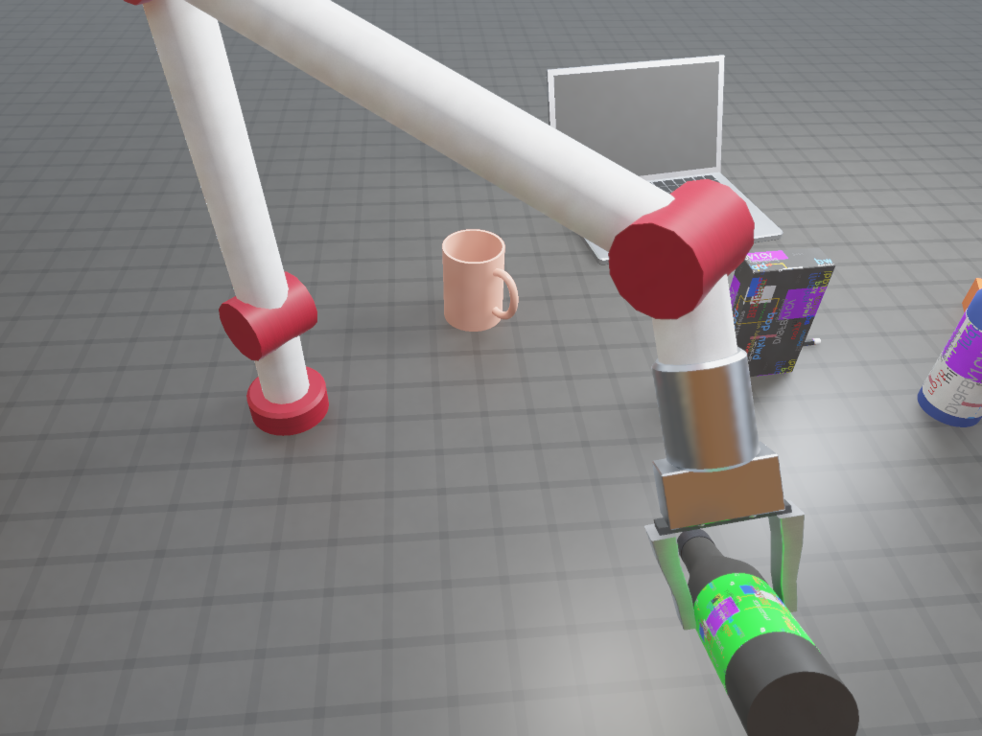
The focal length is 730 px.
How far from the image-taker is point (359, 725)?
1.890 ft

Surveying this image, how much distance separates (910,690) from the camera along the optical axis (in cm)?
60.7

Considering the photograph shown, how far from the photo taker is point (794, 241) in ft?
3.669

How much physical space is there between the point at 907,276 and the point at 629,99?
49.9cm

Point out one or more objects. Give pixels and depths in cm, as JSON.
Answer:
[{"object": "box", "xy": [777, 305], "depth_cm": 81.4}, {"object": "bottle", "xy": [761, 650], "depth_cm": 41.4}]

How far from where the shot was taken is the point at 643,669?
615 mm

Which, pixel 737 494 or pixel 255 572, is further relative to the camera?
pixel 255 572

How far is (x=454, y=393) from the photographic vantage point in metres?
0.856

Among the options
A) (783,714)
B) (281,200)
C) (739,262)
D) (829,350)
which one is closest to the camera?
(783,714)

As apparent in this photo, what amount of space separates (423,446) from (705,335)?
0.416 m

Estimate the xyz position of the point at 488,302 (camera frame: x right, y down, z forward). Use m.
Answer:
(-0.003, -0.083, 0.916)

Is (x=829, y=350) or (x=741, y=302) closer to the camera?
(x=741, y=302)

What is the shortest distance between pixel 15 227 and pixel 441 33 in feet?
3.609

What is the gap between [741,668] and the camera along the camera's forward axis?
1.363ft

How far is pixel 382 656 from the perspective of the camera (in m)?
0.618

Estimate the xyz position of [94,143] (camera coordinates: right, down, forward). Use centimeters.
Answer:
(-71.4, -40.5, 131.2)

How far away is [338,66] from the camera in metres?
0.484

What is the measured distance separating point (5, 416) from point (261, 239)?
403 millimetres
